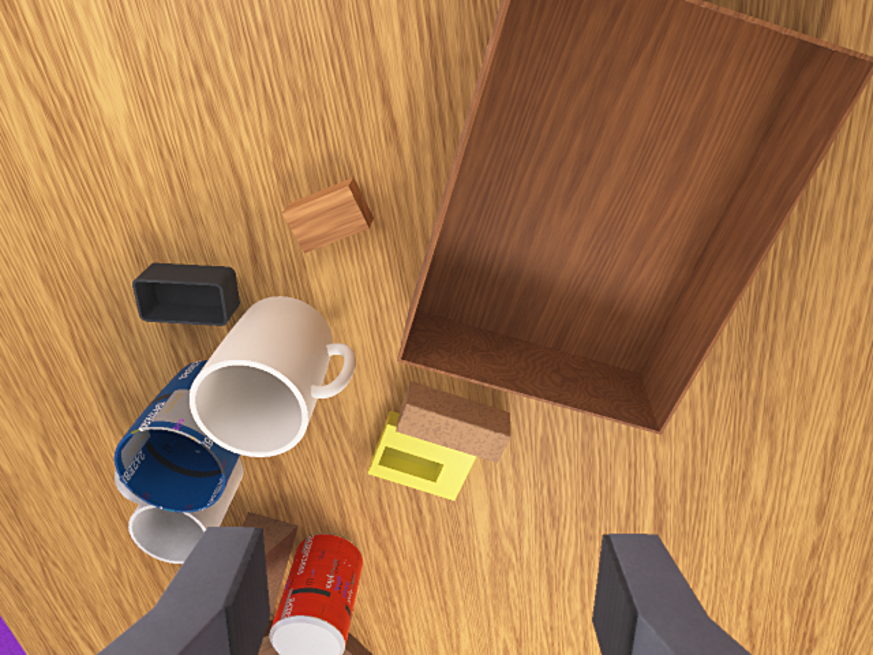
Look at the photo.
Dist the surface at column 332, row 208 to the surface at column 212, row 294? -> roughly 5.8 inches
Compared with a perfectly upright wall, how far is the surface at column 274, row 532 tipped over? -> roughly 0°
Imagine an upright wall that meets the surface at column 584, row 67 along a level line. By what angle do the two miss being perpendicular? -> roughly 0°
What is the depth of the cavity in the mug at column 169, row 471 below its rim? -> roughly 4.0 inches
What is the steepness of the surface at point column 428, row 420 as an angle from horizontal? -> roughly 0°
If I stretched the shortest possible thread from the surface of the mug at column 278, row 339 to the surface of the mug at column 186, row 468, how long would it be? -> roughly 0.4 inches
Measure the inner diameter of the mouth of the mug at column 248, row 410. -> roughly 3.2 inches
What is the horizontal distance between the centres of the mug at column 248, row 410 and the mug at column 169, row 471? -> roughly 4.0 inches
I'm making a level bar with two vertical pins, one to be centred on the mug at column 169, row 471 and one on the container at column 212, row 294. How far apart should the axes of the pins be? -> roughly 4.7 inches
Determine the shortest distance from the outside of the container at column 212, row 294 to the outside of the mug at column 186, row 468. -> roughly 2.1 inches
